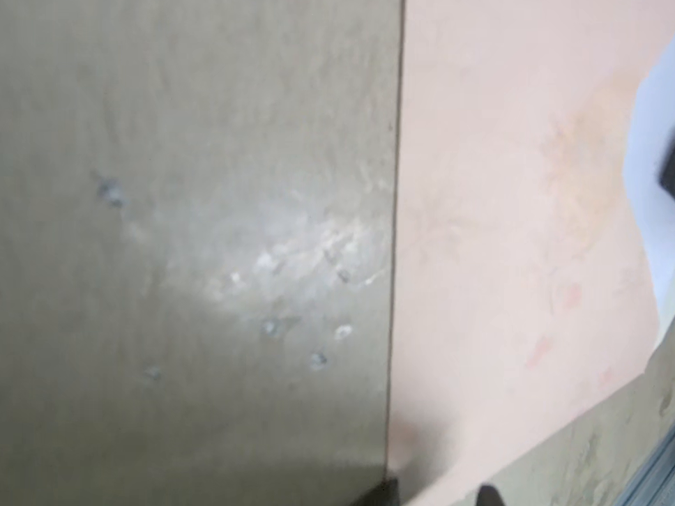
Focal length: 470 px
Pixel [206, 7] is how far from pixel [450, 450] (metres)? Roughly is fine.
Somewhere around 0.09 m.

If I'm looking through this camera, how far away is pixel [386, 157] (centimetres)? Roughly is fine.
Its depth is about 7 cm.

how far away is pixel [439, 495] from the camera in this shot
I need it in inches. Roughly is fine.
That's 4 in.

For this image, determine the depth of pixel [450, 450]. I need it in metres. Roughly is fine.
It's 0.10 m away.

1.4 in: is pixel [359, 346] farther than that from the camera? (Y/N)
Y

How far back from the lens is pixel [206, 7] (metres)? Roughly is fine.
It's 0.05 m away.

